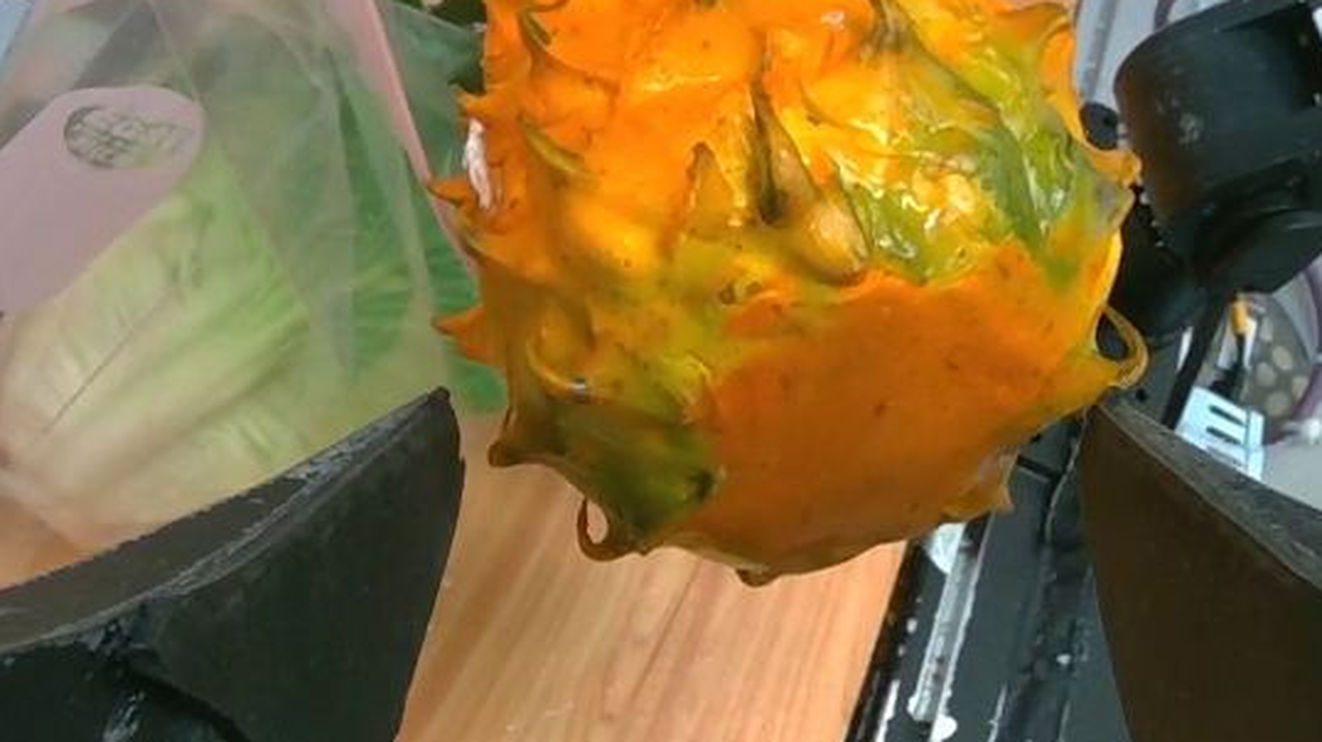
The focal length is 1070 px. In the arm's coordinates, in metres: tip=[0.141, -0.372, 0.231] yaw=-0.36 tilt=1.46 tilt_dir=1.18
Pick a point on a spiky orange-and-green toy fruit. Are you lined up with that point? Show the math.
Spiky orange-and-green toy fruit: pixel (790, 214)
Where the gripper would land if lowered vertically: (771, 421)
Gap right in the image ≈ -0.010 m
Gap up in the image ≈ 0.001 m
Image right, in the arm's axes = (cos(yaw), sin(yaw)) = (cos(-0.36), sin(-0.36)) = (0.936, -0.352)
Image up, in the arm's axes = (-sin(yaw), cos(yaw)) = (0.352, 0.936)
Move = gap right × image right + gap up × image up = -0.010 × (0.936, -0.352) + 0.001 × (0.352, 0.936) = (-0.009, 0.004) m
Goal = tip + move = (0.141, -0.372) + (-0.009, 0.004) = (0.132, -0.368) m
Length of the move = √((-0.009)² + 0.004²) = 0.010 m
Lined up (within 0.02 m)? 0.010 < 0.02, so yes
